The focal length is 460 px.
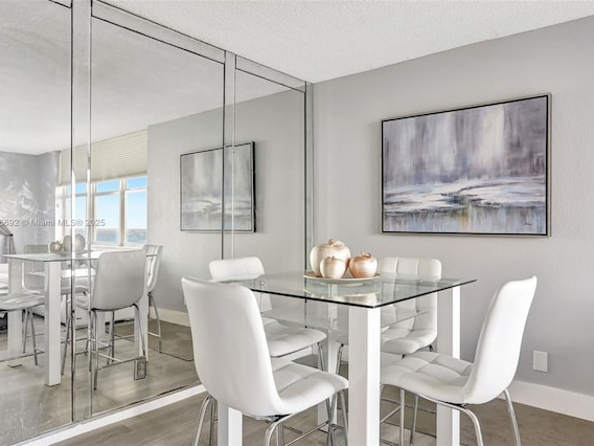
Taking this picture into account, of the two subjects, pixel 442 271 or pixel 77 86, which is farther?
pixel 442 271

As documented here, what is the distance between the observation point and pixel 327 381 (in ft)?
5.81

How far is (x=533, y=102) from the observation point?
287cm

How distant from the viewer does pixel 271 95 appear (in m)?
3.71

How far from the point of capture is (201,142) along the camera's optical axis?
10.3ft

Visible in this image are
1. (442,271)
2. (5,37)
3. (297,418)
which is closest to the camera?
(5,37)

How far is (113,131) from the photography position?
8.84 ft

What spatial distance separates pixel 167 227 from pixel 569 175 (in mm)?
2494

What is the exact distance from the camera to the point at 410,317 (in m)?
2.17

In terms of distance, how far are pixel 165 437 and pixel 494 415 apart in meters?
1.88

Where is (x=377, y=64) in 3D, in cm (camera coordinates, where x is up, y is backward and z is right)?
(123, -358, 62)

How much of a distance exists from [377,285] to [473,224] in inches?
54.4

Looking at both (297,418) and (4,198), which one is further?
(297,418)

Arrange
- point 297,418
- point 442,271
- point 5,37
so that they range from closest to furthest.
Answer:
point 5,37 < point 297,418 < point 442,271

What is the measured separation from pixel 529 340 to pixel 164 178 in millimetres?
2546

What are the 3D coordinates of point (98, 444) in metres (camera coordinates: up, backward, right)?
(-1.13, -2.39, -1.01)

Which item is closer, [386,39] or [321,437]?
[321,437]

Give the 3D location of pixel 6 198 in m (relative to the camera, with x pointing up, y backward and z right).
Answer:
(0.12, -2.26, -1.40)

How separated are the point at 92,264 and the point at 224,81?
5.09 feet

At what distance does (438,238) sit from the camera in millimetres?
3330

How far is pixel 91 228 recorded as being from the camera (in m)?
2.58

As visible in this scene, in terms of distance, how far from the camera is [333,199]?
3.98 metres

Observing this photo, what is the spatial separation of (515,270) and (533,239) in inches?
9.3
